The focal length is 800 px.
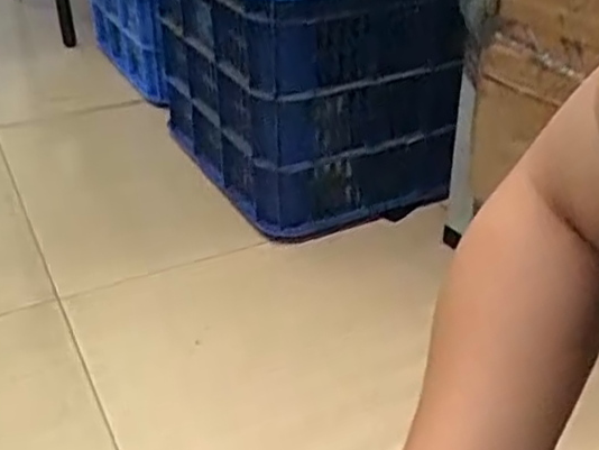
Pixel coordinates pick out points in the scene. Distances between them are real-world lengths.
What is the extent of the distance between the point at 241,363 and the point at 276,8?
36.2cm

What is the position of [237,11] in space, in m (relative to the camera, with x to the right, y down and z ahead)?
(-0.070, -0.240, 0.890)

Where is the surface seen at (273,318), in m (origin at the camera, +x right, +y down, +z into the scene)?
(-0.029, 0.101, 0.872)

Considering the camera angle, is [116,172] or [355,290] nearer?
[355,290]

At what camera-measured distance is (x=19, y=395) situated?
74.1 cm

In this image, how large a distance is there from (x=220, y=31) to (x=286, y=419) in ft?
1.498

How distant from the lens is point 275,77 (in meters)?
0.867

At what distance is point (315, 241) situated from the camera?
990 millimetres

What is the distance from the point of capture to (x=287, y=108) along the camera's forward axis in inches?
34.81

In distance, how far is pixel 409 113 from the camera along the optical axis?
0.987 meters

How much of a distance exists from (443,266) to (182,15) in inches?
18.61

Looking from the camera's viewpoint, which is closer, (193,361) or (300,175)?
(193,361)

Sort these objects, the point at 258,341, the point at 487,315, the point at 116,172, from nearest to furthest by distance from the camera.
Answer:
the point at 487,315 → the point at 258,341 → the point at 116,172

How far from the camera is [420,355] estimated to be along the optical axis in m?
0.829

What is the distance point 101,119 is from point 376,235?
0.550 metres

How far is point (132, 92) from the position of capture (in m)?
1.343

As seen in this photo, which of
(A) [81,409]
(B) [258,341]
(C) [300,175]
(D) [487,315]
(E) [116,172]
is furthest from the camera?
(E) [116,172]

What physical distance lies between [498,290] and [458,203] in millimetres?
550

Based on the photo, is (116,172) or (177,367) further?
(116,172)

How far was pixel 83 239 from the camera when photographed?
4.344ft

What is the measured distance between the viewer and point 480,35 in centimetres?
80.1

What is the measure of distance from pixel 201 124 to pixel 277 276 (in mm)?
289

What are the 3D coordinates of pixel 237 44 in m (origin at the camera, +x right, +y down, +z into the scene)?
(-0.072, -0.209, 0.919)
